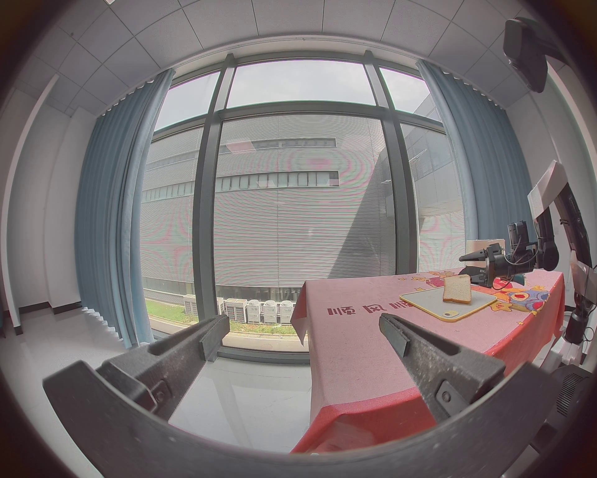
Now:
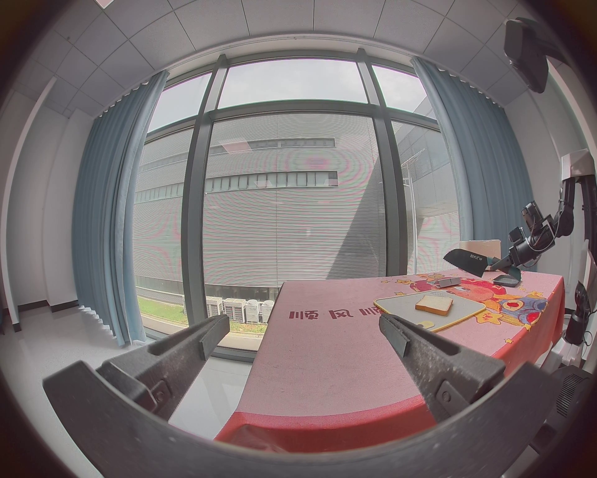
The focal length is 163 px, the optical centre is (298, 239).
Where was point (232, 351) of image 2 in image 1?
[241, 351]
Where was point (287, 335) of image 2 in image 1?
[334, 331]
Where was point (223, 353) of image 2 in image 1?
[231, 353]
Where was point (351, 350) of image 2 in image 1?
hidden
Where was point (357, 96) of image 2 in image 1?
[362, 97]
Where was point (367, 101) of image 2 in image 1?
[374, 103]
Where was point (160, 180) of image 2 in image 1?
[165, 178]
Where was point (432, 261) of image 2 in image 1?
[436, 260]
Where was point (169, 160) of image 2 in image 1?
[174, 159]
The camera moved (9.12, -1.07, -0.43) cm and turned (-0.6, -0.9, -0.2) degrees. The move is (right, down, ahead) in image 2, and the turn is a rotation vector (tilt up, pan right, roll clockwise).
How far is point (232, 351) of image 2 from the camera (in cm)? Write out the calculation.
Same point in image 1: (241, 351)
Lens distortion: too large to triangulate
Estimated depth ~ 90.1 cm
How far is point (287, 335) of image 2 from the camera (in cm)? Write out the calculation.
Same point in image 1: (334, 331)
Lens distortion: too large to triangulate
Estimated depth ~ 28.4 cm
